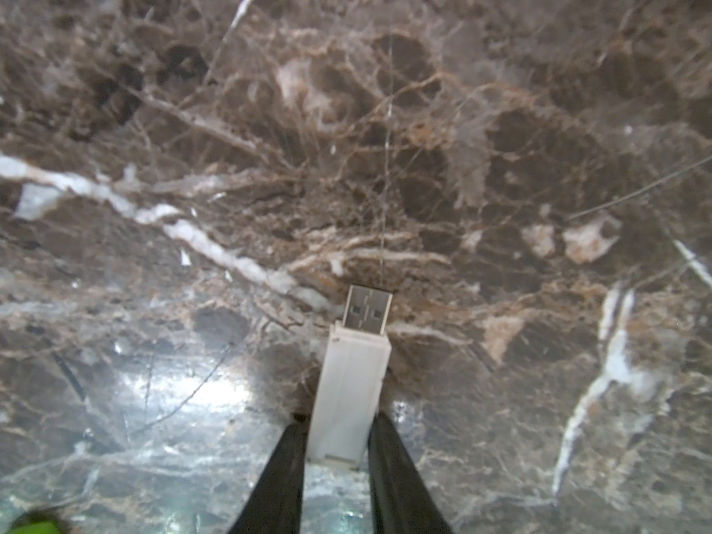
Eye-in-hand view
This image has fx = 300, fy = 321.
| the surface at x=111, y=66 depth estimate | 72 millimeters |
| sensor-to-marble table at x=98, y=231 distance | 79 millimeters |
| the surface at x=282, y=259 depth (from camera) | 85 millimeters |
